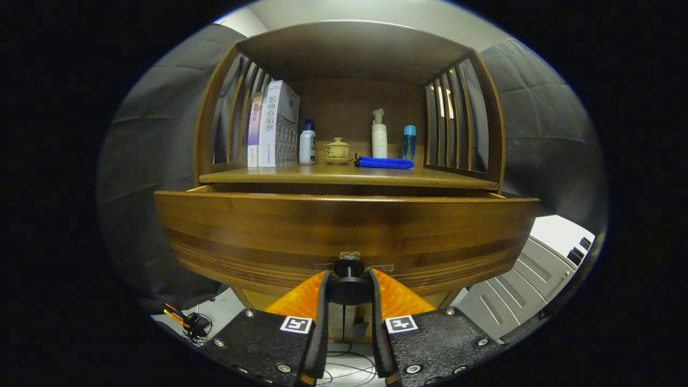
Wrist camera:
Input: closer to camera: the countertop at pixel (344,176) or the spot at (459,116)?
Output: The countertop at pixel (344,176) is closest.
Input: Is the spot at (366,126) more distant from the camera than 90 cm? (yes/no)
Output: no
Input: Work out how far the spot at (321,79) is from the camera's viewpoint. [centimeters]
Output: Roughly 47.1 cm from the viewpoint.
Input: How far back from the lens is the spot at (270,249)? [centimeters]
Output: About 16.0 cm.
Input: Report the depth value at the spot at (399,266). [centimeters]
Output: Estimated at 16.1 cm.
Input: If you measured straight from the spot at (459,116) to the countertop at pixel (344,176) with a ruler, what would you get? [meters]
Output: 0.353 m or so.
